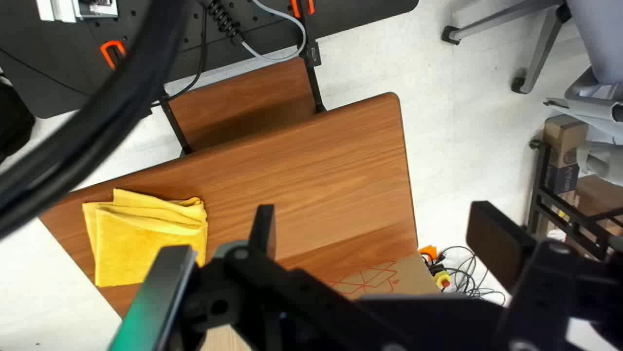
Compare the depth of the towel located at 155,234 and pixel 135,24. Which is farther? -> the towel located at 155,234
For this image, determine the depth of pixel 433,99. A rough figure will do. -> 140 cm
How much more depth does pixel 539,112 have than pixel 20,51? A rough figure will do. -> 103 cm
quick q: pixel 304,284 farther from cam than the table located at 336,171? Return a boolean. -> false
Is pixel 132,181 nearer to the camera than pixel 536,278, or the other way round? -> pixel 536,278
